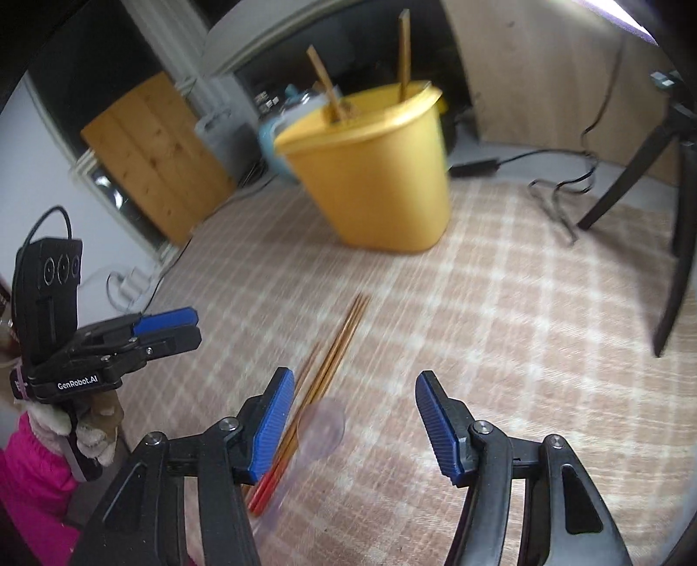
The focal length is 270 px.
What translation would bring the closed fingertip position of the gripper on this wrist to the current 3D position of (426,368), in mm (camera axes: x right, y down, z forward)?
(55, 12, 59)

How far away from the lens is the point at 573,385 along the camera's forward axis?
0.429ft

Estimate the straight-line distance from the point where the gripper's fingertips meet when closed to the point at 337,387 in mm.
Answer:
85

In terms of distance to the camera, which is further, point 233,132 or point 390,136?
point 233,132

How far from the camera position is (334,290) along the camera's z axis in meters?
0.271

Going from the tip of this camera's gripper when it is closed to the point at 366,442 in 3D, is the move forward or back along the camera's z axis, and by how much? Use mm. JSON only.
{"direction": "forward", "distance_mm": 44}

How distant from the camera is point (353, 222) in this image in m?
0.256

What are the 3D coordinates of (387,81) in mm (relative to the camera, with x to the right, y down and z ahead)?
(77, -468, 420)

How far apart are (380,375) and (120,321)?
229 millimetres

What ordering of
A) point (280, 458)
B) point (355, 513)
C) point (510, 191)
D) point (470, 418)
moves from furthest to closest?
1. point (510, 191)
2. point (280, 458)
3. point (355, 513)
4. point (470, 418)

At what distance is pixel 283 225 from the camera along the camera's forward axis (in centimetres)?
39.6

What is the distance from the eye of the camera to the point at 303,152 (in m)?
0.190

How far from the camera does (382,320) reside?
0.228 metres

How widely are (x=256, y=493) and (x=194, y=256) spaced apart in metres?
0.483

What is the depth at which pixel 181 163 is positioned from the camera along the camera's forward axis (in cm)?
51.4

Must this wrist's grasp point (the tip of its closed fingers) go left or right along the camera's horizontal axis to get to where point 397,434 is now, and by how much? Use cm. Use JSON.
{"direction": "right", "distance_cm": 3.2}

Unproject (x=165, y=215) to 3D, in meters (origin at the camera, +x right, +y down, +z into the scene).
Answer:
(-0.456, -0.215, 0.521)

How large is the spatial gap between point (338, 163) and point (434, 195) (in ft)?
0.285

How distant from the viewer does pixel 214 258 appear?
0.441m

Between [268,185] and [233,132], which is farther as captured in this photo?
[233,132]

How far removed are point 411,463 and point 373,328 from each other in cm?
11.5

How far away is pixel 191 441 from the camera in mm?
66

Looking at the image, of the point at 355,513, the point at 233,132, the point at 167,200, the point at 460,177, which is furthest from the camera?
the point at 233,132

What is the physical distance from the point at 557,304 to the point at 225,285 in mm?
404

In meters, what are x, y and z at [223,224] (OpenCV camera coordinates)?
(-0.278, -0.173, 0.523)

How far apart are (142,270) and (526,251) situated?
2.332 ft

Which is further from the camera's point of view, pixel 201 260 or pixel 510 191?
pixel 201 260
